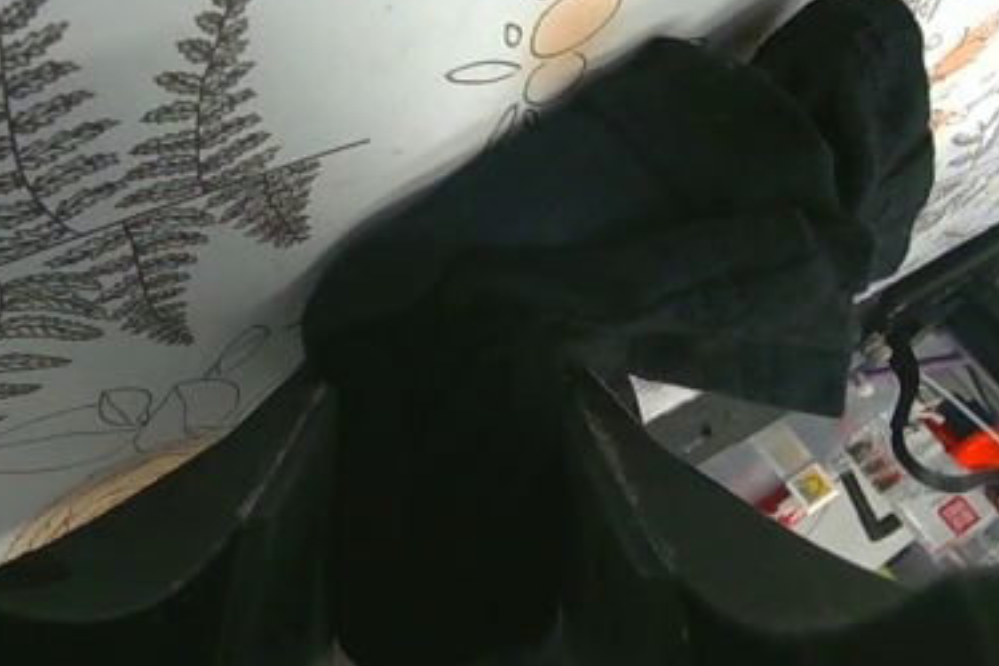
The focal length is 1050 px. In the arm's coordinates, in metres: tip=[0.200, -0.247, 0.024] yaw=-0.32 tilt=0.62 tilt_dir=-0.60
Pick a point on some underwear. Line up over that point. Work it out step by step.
Underwear: pixel (691, 201)
Spot straight below the gripper: (399, 310)
Gap right in the picture ≈ 0.034 m
Gap up in the picture ≈ 0.025 m
Picture right, in the arm's axes = (cos(yaw), sin(yaw)) = (cos(-0.32), sin(-0.32)) = (0.949, -0.315)
Picture up, in the arm's axes = (-sin(yaw), cos(yaw)) = (0.315, 0.949)
Move = gap right * picture right + gap up * picture up = 0.034 * (0.949, -0.315) + 0.025 * (0.315, 0.949) = (0.040, 0.013) m
Goal = tip + move = (0.200, -0.247) + (0.040, 0.013) = (0.240, -0.234) m
Distance to move = sqrt(0.040^2 + 0.013^2) = 0.042 m
Lined up before moving (within 0.02 m)? 0.042 >= 0.02, so no
